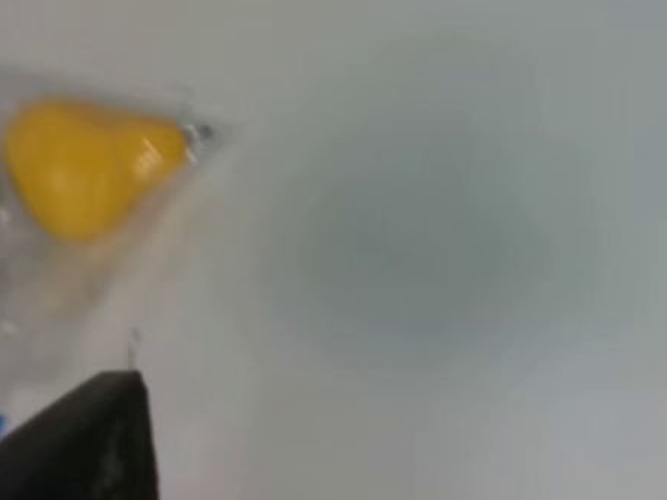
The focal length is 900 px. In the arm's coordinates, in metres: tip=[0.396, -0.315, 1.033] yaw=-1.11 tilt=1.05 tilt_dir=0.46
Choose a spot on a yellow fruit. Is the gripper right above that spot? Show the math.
Yellow fruit: at (79, 161)
Where the gripper would land: below the image
Gap right in the image ≈ -0.214 m
Gap up in the image ≈ 0.274 m
Image right, in the arm's axes = (cos(yaw), sin(yaw)) = (cos(-1.11), sin(-1.11)) = (0.445, -0.896)
Image up, in the arm's axes = (-sin(yaw), cos(yaw)) = (0.896, 0.445)
Move = gap right · image right + gap up · image up = -0.214 · (0.445, -0.896) + 0.274 · (0.896, 0.445) = (0.150, 0.314) m
Target = tip + move = (0.396, -0.315) + (0.150, 0.314) = (0.546, -0.001) m
Length of the move = √(0.150² + 0.314²) = 0.348 m
Lined up (within 0.02 m)? 0.348 ≥ 0.02, so no
